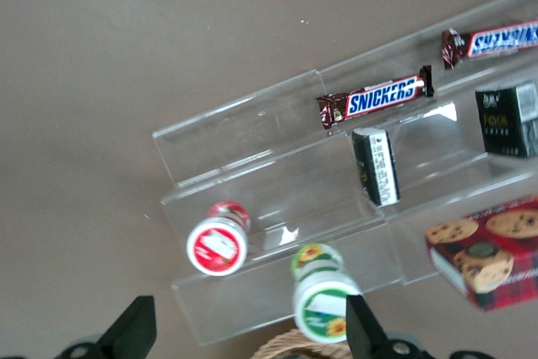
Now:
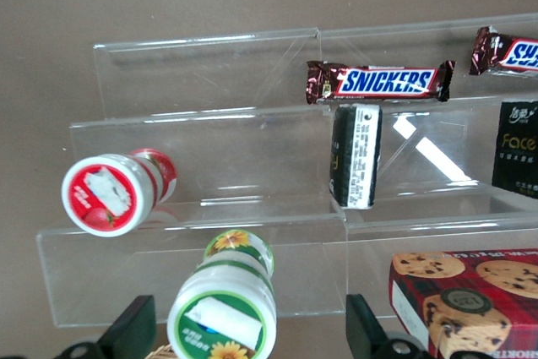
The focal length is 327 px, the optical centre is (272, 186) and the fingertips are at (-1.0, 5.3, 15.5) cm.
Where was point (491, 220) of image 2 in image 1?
[491, 183]
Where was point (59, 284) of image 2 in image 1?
[196, 315]
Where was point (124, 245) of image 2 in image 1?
[233, 276]
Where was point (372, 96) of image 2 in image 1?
[374, 110]
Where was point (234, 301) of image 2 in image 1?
[333, 292]
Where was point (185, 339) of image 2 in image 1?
[309, 324]
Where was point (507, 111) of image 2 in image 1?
[480, 98]
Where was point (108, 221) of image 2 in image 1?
[224, 264]
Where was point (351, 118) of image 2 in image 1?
[367, 144]
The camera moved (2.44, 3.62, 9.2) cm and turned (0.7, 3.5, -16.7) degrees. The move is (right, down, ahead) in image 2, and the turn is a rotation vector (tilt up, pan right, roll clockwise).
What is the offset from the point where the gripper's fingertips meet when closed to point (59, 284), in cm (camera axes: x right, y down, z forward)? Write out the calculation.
Match in image 1: (196, 315)
Lens distortion: small
Without the rotation = (196, 315) rotated by (-0.7, -3.5, 16.7) degrees = (139, 291)
Parallax in x = 139 - 59 = 80 px
Pixels from centre = 139 - 272 = -133 px
Depth = (focal length * move right - pixels from centre * move ahead) / parallax = (327 * 2.44 - (-133) * 9.2) / 80 = (797.88 - (-1223.6)) / 80 = 2021.48 / 80 = 25.3 cm
Right of the camera: about -16.8 cm
Down from the camera: about 7.7 cm
From the fingertips = (right, down, depth) - fingertips = (-16.8, 7.7, 25.3) - (-1.0, 5.3, 15.5) = (-15.8, 2.4, 9.8) cm
Between the fingers? no
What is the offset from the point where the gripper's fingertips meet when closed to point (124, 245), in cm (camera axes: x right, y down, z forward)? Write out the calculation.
Match in image 1: (233, 276)
Lens distortion: small
Without the rotation = (233, 276) rotated by (-0.7, -3.5, 16.7) degrees = (187, 263)
Parallax in x = 187 - 124 = 63 px
Pixels from centre = 187 - 272 = -85 px
Depth = (focal length * move right - pixels from centre * move ahead) / parallax = (327 * 2.44 - (-85) * 9.2) / 63 = (797.88 - (-782)) / 63 = 1579.88 / 63 = 25.1 cm
Right of the camera: about -11.5 cm
Down from the camera: about 4.6 cm
From the fingertips = (right, down, depth) - fingertips = (-11.5, 4.6, 25.1) - (-1.0, 5.3, 15.5) = (-10.5, -0.7, 9.6) cm
Between the fingers? no
